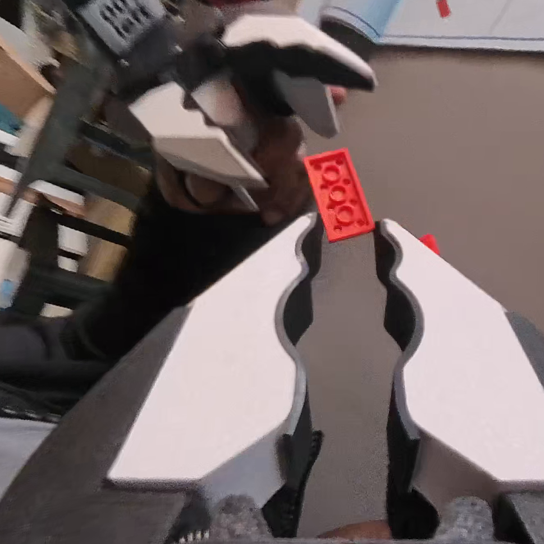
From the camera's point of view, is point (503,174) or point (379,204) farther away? point (379,204)
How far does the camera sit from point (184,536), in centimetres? 6.5 cm
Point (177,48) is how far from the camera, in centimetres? 25.0 cm
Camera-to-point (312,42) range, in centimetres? 18.8 cm
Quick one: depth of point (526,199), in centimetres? 16.7 cm
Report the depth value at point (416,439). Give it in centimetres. 6.8 cm
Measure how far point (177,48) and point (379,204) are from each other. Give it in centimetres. 13.5 cm
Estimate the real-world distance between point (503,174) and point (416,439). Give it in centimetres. 15.3 cm
